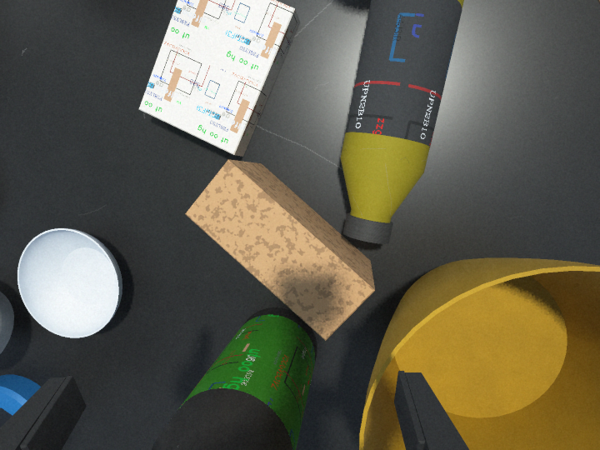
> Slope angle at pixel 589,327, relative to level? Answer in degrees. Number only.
77
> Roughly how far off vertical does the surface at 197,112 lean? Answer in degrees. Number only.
90
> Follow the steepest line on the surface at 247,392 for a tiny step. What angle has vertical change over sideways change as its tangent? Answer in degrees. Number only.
89
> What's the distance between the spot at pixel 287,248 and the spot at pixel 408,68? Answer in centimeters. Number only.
11.7
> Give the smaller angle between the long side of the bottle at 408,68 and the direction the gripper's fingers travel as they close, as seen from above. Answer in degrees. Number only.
78
